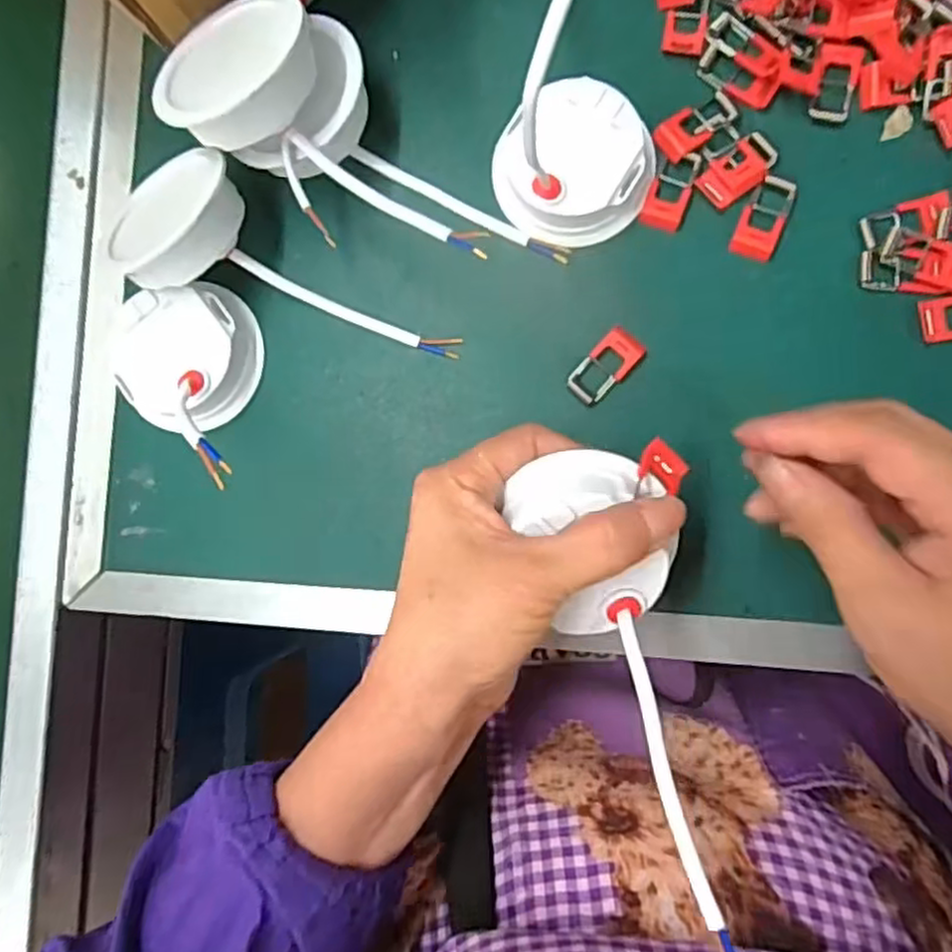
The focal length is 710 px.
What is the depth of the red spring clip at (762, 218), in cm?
31.4
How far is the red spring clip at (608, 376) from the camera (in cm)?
32.2
